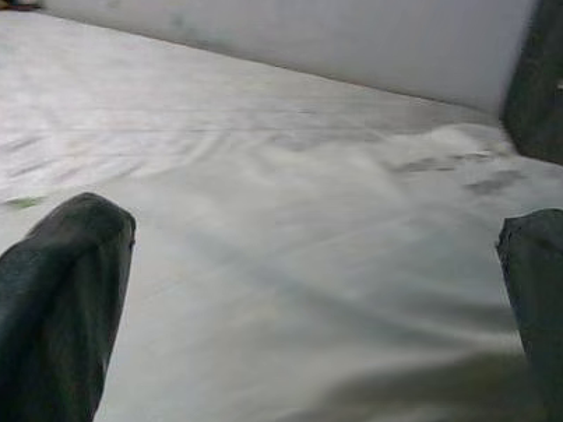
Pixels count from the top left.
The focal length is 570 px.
Question: How far from the camera would you say the point at column 166, row 301 is? Give it in centimetres. Answer in JSON.
Answer: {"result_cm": 26.8}

Question: How far from the camera would you say the point at column 382, row 298 is? Give it in centimetres. Answer in JSON.
Answer: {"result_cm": 29.7}

Question: How far from the camera would you say the point at column 194, row 275 is? Give it in centimetres. Answer in JSON.
Answer: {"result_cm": 28.3}

Question: How far from the camera would you say the point at column 116, row 151 is? Give it in centimetres. Answer in JSON.
Answer: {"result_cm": 78.3}

